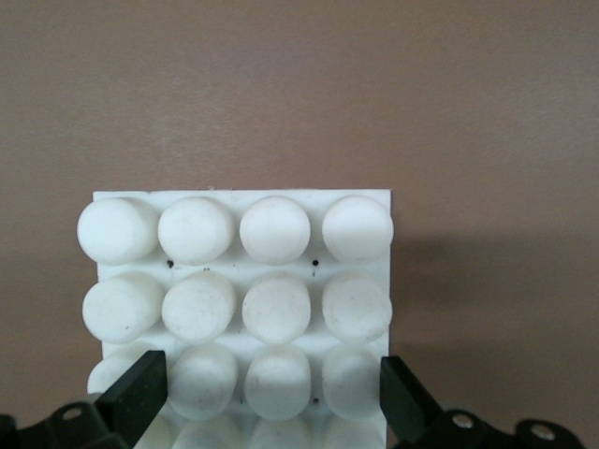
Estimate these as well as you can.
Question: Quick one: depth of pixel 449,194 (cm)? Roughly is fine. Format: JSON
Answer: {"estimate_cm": 16}

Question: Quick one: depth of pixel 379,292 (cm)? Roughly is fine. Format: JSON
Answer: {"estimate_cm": 14}

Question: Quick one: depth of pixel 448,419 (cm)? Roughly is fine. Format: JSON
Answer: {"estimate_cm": 10}

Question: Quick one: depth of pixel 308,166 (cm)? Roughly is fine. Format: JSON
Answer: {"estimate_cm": 16}

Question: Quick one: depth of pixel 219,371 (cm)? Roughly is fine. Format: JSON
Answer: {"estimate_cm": 14}

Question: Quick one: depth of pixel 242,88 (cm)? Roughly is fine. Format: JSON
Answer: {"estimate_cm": 16}

